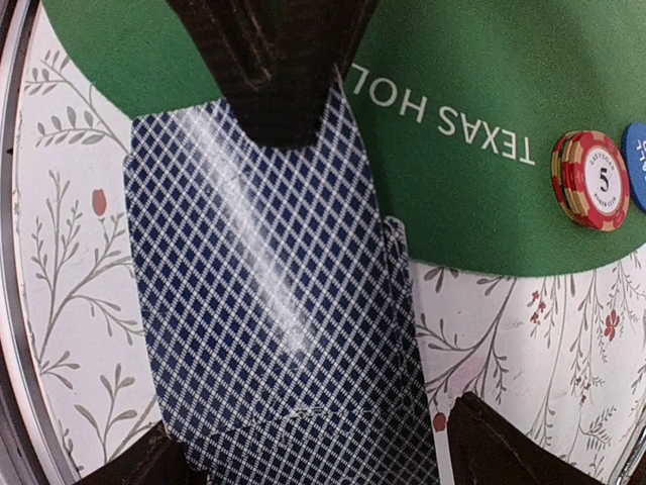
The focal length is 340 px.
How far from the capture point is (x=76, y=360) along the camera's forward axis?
89mm

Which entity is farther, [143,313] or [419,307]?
[419,307]

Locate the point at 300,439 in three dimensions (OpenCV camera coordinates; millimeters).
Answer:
(-6, 49, 75)

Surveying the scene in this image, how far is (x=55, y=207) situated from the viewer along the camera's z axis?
8.9 cm

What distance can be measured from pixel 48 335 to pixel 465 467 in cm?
13.9

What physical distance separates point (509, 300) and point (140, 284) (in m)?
0.117

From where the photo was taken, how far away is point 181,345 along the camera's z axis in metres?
0.073

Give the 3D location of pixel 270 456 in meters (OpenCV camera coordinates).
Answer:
(-0.014, 0.053, 0.073)

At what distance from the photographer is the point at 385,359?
8.0cm

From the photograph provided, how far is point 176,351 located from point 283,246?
0.116 ft

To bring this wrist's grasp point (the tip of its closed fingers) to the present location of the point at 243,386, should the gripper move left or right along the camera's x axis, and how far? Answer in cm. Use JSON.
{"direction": "left", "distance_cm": 2.0}

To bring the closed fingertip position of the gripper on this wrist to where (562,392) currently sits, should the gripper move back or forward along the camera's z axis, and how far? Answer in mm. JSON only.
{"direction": "forward", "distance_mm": 23}

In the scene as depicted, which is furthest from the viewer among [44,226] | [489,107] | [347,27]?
[489,107]

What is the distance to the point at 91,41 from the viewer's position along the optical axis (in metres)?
0.089

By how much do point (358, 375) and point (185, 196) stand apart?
59mm

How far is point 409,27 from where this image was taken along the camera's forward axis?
105 millimetres

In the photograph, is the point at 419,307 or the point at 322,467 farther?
the point at 419,307

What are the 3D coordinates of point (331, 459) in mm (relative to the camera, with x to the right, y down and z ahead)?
(2, 55, 76)

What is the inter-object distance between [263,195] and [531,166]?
99mm

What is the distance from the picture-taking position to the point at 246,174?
3.03 inches

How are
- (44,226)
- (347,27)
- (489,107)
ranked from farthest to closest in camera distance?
(489,107) > (44,226) > (347,27)

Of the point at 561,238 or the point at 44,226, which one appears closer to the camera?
the point at 44,226

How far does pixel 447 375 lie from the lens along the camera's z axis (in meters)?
0.107

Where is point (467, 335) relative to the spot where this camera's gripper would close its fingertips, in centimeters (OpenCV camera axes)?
(4.8, -2.0, 1.5)

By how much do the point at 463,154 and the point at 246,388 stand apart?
0.096 m

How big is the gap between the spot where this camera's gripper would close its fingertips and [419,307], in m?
0.044

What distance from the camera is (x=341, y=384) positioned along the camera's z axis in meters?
0.077
